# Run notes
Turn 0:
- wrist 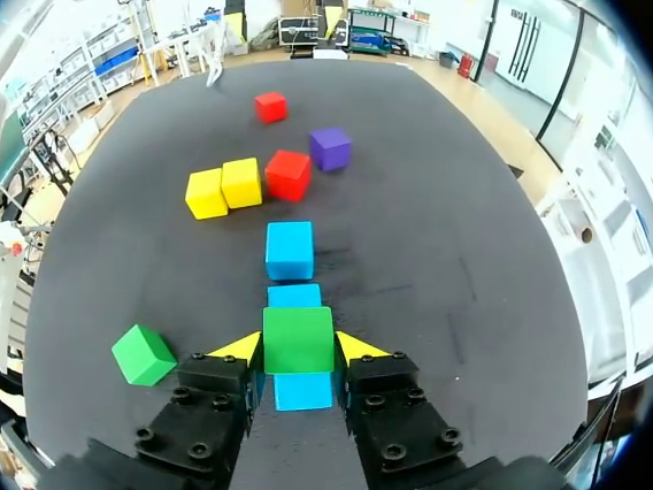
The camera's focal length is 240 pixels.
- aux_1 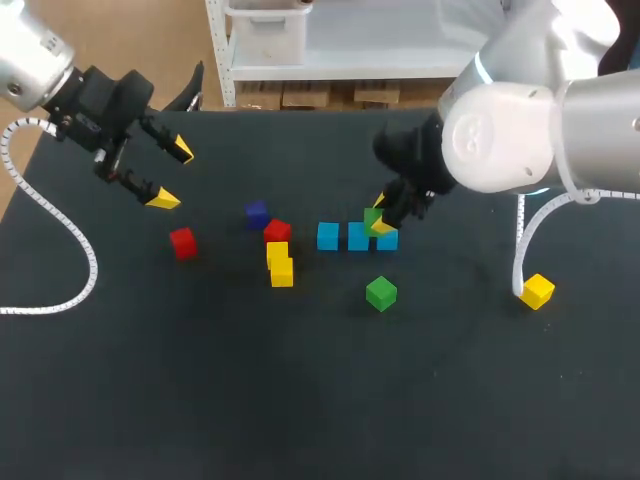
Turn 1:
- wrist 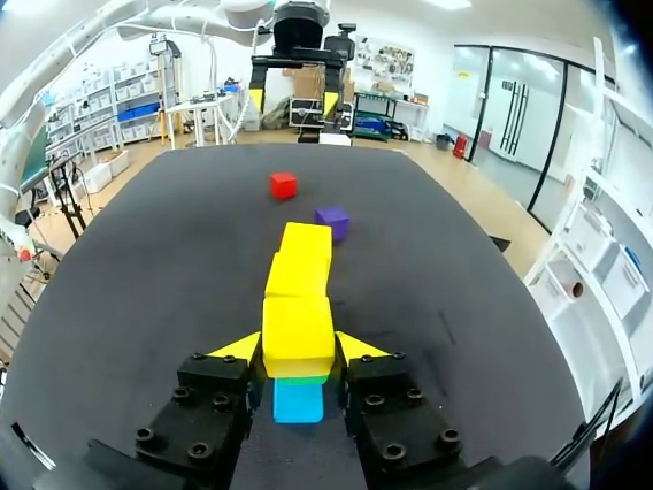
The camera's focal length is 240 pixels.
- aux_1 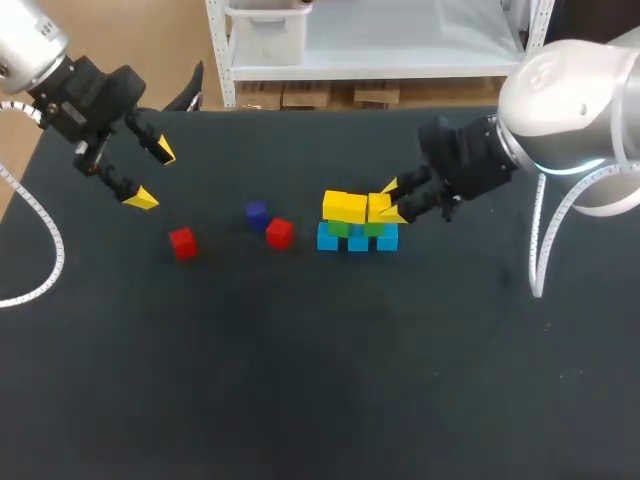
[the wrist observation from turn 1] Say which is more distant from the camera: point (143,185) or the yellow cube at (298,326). point (143,185)
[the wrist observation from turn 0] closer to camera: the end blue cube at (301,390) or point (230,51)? the end blue cube at (301,390)
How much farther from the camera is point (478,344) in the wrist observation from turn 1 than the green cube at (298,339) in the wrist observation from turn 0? 0.102 m
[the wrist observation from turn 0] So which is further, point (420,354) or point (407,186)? point (407,186)
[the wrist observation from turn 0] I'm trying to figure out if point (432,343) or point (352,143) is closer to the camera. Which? point (432,343)
